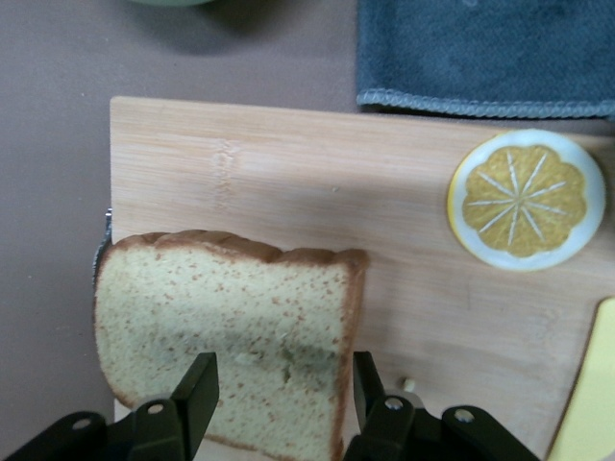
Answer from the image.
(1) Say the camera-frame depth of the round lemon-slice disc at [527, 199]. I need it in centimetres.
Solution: 15.1 cm.
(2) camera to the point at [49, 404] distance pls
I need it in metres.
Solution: 0.263 m.
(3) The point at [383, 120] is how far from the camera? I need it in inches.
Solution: 6.4 in.
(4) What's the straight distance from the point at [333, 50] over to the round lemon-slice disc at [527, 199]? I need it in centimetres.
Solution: 10.8 cm.
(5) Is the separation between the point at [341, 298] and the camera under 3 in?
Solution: No.
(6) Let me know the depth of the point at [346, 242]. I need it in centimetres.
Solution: 17.8 cm.
